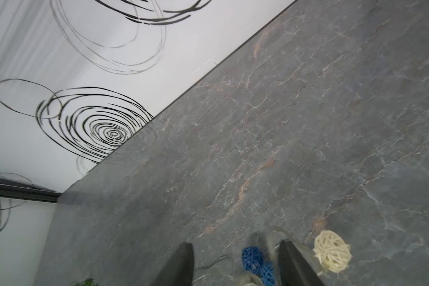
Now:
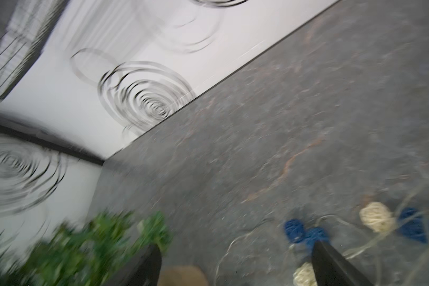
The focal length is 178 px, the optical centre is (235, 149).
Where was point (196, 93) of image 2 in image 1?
[151, 114]
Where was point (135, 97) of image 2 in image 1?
[83, 124]
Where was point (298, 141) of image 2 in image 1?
[251, 163]
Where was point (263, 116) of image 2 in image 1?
[217, 136]
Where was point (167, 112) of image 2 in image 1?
[123, 137]
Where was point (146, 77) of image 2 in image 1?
[91, 103]
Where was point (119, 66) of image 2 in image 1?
[56, 94]
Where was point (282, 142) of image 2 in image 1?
[236, 165]
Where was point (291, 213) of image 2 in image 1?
[247, 245]
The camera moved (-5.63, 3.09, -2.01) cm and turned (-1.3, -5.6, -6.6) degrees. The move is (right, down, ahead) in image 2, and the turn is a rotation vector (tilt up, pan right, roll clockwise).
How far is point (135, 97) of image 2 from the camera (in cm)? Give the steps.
Same point in image 1: (83, 124)
Lens distortion: small
With the camera's turn undone = (83, 124) rotated by (1.3, 5.6, 6.6) degrees = (114, 107)
Shift in x = 114 − 135 = -21 px
Pixels from centre = 114 − 235 = -121 px
Depth = (focal length × move right − pixels from centre × move ahead) ÷ shift = (178 × (-5.63) − (-121) × (-2.01)) ÷ (-21) = (-1002.14 − 243.21) ÷ (-21) = -1245.35 ÷ (-21) = 59.3 cm
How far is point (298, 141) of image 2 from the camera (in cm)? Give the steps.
Same point in image 1: (251, 163)
Lens distortion: small
With the camera's turn undone = (251, 163) rotated by (1.3, 5.6, 6.6) degrees = (267, 162)
Shift in x = 267 − 298 = -31 px
Pixels from centre = 267 − 235 = 32 px
Depth = (focal length × move right − pixels from centre × move ahead) ÷ shift = (178 × (-5.63) − 32 × (-2.01)) ÷ (-31) = (-1002.14 − (-64.32)) ÷ (-31) = -937.82 ÷ (-31) = 30.3 cm
